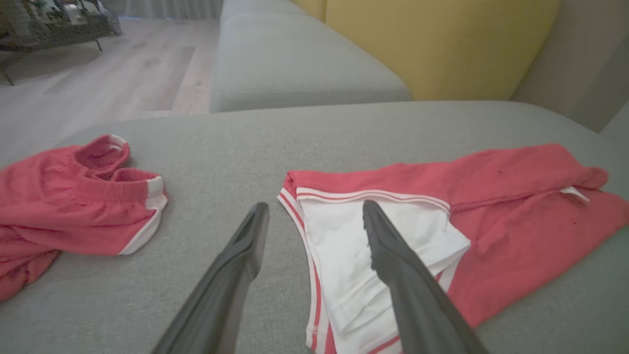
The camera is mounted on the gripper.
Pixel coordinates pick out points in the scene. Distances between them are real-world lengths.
the point at [50, 37] → the point at [329, 189] length: 2804 millimeters
the point at [329, 189] depth (from camera): 267 millimeters
the point at [546, 65] camera distance: 621 millimeters
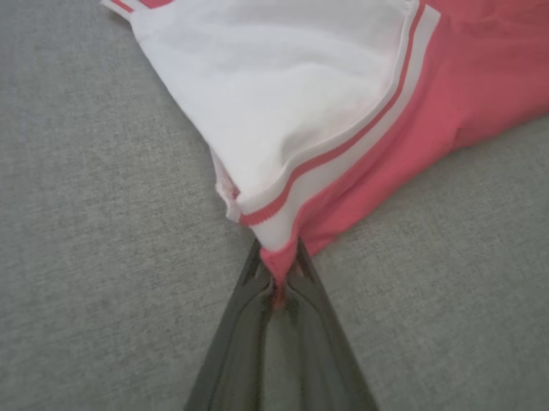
the point at [123, 304] → the point at [95, 19] length: 149 millimeters
the point at [95, 19] depth (from camera): 142 millimeters
the point at [534, 350] camera distance: 114 millimeters
